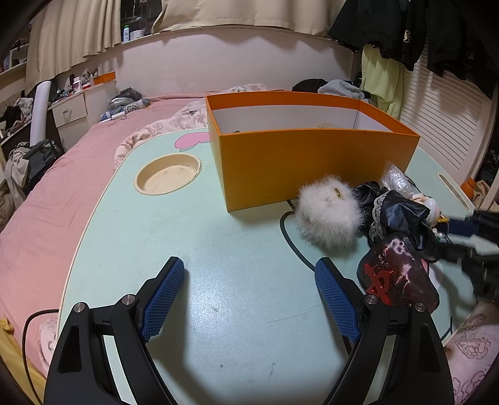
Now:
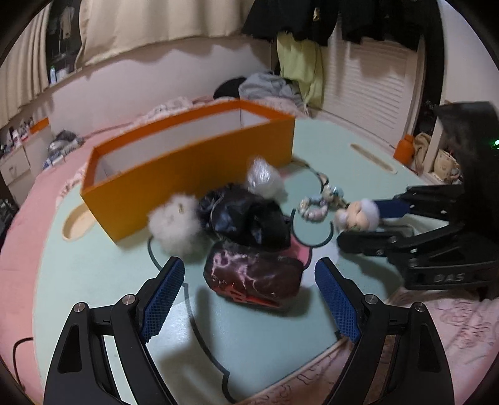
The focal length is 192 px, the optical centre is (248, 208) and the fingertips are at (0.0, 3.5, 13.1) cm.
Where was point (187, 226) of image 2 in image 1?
[355, 215]
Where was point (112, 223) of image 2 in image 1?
[234, 186]
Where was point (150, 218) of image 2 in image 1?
[303, 194]
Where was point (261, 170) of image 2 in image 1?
[398, 178]
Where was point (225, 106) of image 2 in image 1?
[342, 100]
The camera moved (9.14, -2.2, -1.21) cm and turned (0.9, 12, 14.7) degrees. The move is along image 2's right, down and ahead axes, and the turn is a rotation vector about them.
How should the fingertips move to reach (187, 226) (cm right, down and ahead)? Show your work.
Match in image 1: (355, 215)
Lens distortion: too large to triangulate
Depth ~ 14.1 cm
Right of the camera = (x - centre x) * depth / focal length = (187 - 248) * 14.1 / 192 = -4.5 cm
Down from the camera = (y - centre y) * depth / focal length = (226 - 208) * 14.1 / 192 = 1.3 cm
Offset = (right, down, depth) - fingertips = (-4.5, 1.3, 14.1) - (0.0, 3.5, 13.1) = (-4.5, -2.2, 1.0) cm
Would closing now pinch that exact spot? no
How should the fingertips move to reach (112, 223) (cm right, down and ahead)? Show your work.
Match in image 1: (234, 186)
Lens distortion: too large to triangulate
Depth ~ 14.8 cm
Right of the camera ~ -12.8 cm
Down from the camera ~ 1.3 cm
Offset = (right, down, depth) - fingertips = (-12.8, 1.3, 14.8) - (0.0, 3.5, 13.1) = (-12.8, -2.2, 1.7) cm
Would closing now pinch that exact spot? no
